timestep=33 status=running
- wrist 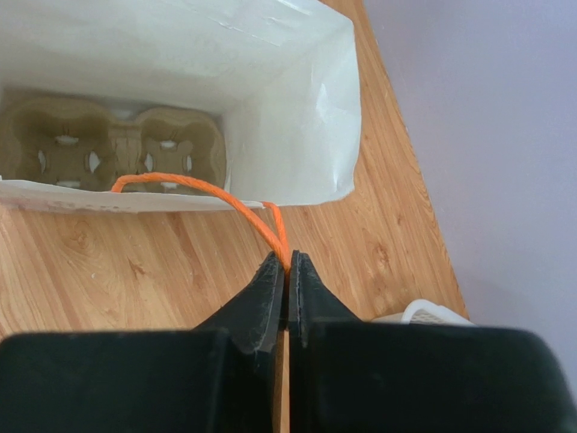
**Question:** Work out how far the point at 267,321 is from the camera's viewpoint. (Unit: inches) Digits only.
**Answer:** 3.2

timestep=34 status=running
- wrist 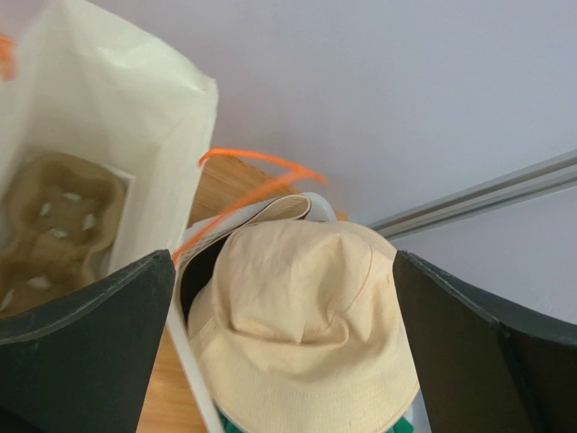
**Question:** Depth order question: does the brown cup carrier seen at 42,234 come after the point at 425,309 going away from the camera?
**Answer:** yes

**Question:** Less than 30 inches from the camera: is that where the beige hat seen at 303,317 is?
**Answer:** yes

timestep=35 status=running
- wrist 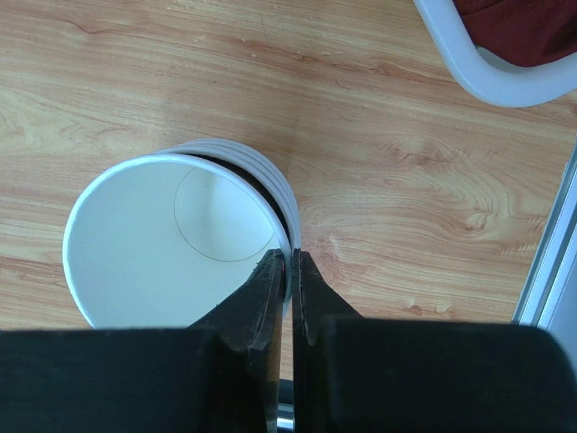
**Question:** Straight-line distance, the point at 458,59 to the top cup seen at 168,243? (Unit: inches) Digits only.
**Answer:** 6.4

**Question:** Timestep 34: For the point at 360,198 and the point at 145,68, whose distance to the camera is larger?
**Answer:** point at 360,198

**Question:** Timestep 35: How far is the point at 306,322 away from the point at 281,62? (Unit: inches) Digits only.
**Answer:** 8.9

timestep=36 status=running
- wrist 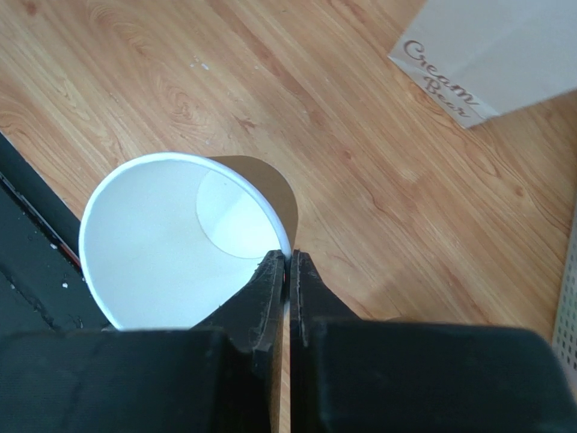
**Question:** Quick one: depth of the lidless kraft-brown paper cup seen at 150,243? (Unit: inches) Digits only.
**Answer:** 7.4

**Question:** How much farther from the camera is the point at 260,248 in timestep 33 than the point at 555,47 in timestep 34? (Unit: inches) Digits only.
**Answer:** 6.7

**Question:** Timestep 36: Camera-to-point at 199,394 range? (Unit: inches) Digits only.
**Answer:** 1.3

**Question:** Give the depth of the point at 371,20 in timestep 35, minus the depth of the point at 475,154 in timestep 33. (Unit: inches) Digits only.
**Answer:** -13.5

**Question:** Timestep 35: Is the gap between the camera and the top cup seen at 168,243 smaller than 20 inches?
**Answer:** yes

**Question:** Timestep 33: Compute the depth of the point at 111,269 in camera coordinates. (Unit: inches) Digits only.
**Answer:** 16.7

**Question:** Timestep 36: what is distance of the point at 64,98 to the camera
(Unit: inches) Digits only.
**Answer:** 16.2

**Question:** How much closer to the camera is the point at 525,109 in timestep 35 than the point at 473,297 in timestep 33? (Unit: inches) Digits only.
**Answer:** 17.2

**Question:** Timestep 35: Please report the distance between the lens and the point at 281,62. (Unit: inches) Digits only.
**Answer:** 10.5

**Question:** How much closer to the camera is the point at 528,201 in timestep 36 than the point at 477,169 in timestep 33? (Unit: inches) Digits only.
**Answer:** 8.0

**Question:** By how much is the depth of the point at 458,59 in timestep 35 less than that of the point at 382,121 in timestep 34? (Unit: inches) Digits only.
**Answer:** 12.2

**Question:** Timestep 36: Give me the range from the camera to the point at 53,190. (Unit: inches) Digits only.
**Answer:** 16.3

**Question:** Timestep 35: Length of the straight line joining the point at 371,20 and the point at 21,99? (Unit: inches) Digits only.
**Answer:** 10.0

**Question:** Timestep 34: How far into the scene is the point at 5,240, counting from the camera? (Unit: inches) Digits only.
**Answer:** 15.0

